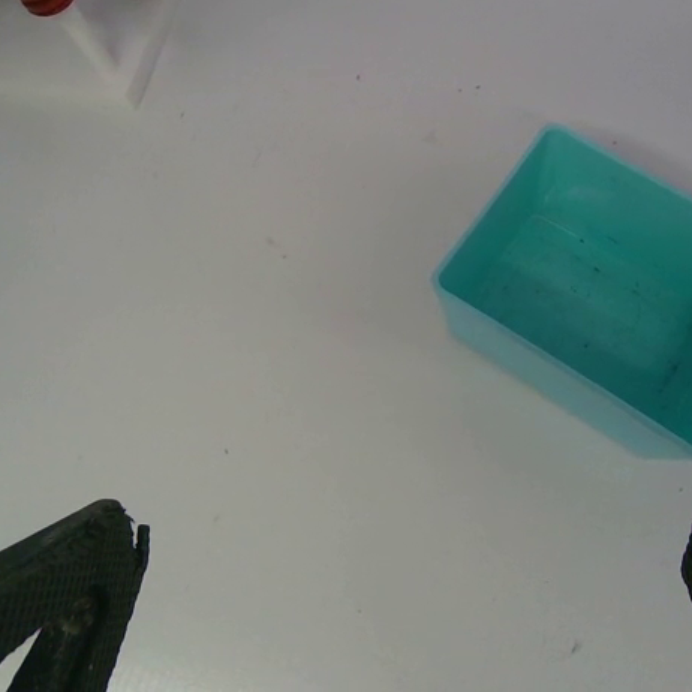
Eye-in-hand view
Measured along the approach axis, the fingertips are short of the white plate located at (105, 63) by 356 millimetres.
With the gripper as reference, the white plate located at (105, 63) sits to the left.
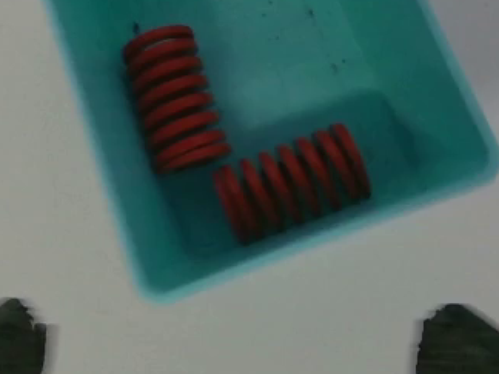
Measured along the approach axis, the fingertips are short of the teal bin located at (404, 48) by 119 millimetres.
With the gripper as reference, the teal bin sits to the right.
